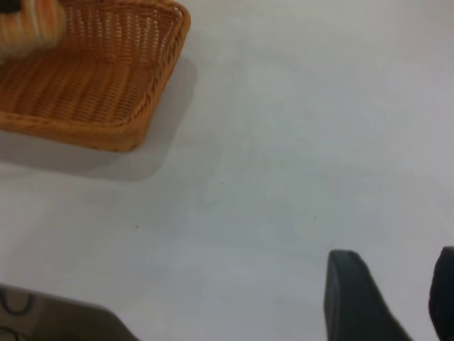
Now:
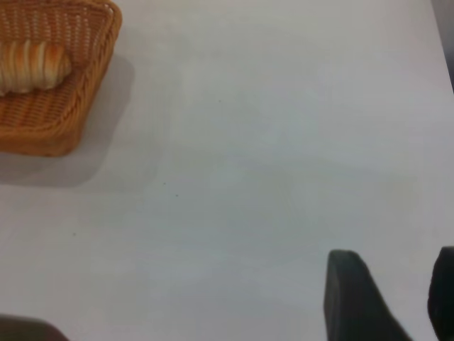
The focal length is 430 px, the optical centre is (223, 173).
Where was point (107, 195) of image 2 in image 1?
[168, 191]
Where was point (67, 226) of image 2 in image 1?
[129, 219]
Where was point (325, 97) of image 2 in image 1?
[390, 104]
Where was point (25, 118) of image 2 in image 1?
[95, 114]
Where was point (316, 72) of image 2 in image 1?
[381, 78]
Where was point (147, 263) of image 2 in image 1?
[204, 260]
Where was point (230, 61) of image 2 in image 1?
[293, 65]
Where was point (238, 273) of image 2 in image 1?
[293, 277]
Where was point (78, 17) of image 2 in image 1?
[148, 19]
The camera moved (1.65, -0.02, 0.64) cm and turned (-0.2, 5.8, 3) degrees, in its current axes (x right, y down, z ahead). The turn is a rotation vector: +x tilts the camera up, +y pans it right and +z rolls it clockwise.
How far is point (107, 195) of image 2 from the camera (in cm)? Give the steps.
In image 1: (168, 191)
Lens distortion: small
Without the rotation = (168, 191) rotated by (0.2, -5.8, -3) degrees = (124, 194)
Shift in x = 124 - 107 = 17 px
Pixels from centre = 124 - 223 = -99 px
Depth = (focal length × move right - pixels from centre × move ahead) / shift = (430 × 1.65 - (-99) × 0.64) / 17 = (709.5 - (-63.36)) / 17 = 772.86 / 17 = 45.5 cm
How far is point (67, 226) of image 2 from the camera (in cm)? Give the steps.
In image 1: (129, 219)
Lens distortion: small
Without the rotation = (129, 219) rotated by (0.2, -5.8, -3) degrees = (85, 225)
Shift in x = 85 - 67 = 18 px
Pixels from centre = 85 - 223 = -138 px
Depth = (focal length × move right - pixels from centre × move ahead) / shift = (430 × 1.65 - (-138) × 0.64) / 18 = (709.5 - (-88.32)) / 18 = 797.82 / 18 = 44.3 cm
